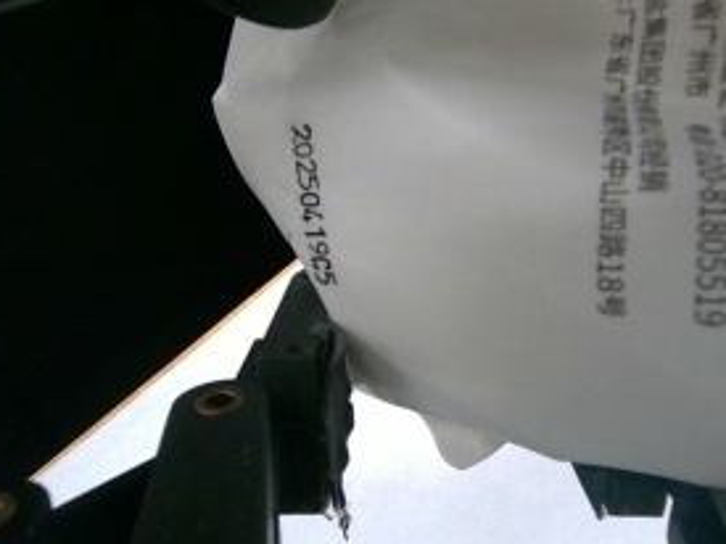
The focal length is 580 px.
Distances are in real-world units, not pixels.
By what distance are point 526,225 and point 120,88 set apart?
1.201 meters

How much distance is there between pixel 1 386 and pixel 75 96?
51.5 cm

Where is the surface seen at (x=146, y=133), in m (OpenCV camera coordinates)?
(-0.418, -0.269, 1.138)

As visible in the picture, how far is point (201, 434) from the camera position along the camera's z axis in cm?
7.1

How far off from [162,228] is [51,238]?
0.639 feet

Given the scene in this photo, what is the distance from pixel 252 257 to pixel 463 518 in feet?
3.551

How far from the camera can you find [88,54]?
1079 millimetres

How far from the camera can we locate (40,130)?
1017 millimetres

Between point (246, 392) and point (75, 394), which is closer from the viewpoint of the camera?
point (246, 392)

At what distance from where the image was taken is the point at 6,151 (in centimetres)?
97.9

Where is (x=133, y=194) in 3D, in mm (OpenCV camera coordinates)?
(-432, -148, 1111)

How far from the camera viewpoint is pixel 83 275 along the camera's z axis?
3.393 feet

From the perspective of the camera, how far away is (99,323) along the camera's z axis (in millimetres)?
1042

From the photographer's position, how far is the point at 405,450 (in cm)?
26.5

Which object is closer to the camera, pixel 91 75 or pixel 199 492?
pixel 199 492

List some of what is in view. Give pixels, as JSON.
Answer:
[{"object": "white printed bag", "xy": [632, 154]}]

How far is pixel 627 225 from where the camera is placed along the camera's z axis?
0.060 m

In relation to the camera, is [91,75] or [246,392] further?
[91,75]
